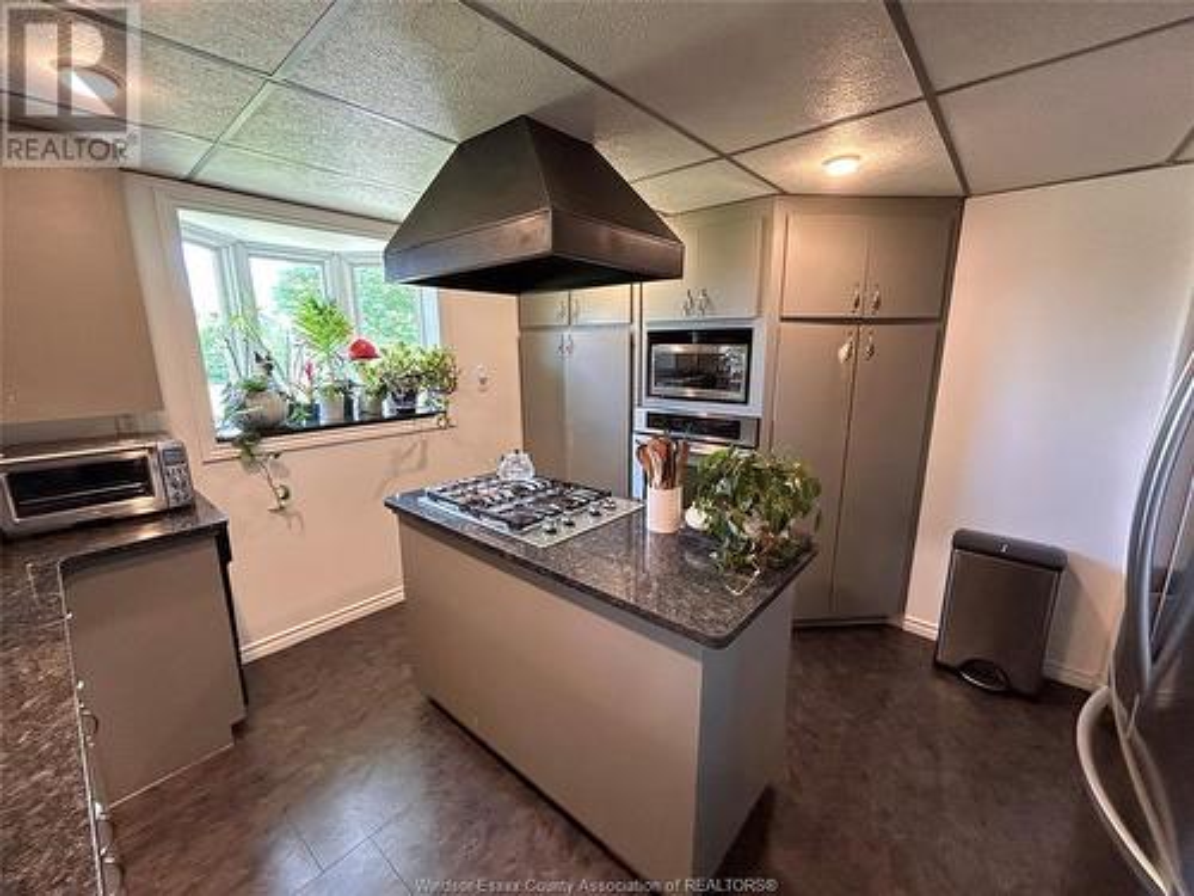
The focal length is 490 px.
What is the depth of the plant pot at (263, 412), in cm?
233.8
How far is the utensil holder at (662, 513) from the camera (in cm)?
163.4
